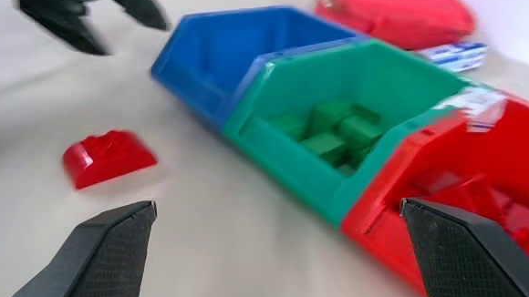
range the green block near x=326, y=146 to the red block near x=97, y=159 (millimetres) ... 161
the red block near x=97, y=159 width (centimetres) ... 3.2
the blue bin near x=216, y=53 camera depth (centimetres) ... 36.0
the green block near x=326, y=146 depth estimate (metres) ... 0.265
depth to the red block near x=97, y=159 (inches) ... 9.7
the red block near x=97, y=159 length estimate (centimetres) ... 5.5
